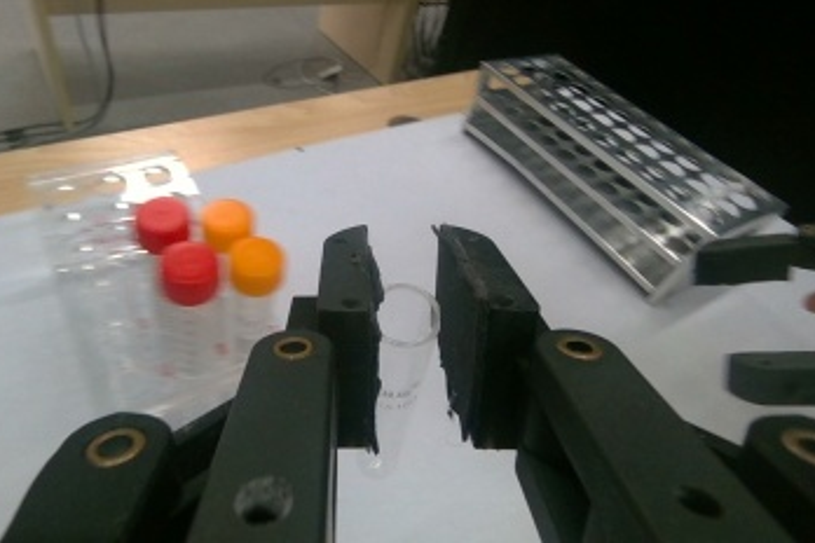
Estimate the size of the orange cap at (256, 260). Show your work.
Physical size ≈ 2.2 cm
Endpoints: (256, 237), (256, 296)
Size in the image = 296 - 237 = 59 px
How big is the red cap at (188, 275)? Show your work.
Physical size ≈ 2.1 cm
Endpoints: (184, 305), (193, 245)
Size in the image = √((193 - 184)² + (305 - 245)²) = 61 px
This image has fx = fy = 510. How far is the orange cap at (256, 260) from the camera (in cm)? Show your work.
Distance = focal length · physical size / size in the image = 510 · 2.2 / 59 = 19.0 cm
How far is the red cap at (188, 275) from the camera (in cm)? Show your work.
Distance = focal length · physical size / size in the image = 510 · 2.1 / 61 = 17.6 cm
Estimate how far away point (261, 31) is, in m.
2.181
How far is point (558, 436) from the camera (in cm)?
6.4
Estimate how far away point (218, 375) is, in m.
0.203
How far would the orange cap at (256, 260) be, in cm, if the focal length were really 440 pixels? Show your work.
Distance = focal length · physical size / size in the image = 440 · 2.2 / 59 = 16.4 cm
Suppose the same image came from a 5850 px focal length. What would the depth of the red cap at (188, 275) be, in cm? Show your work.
Distance = focal length · physical size / size in the image = 5850 · 2.1 / 61 = 201.4 cm
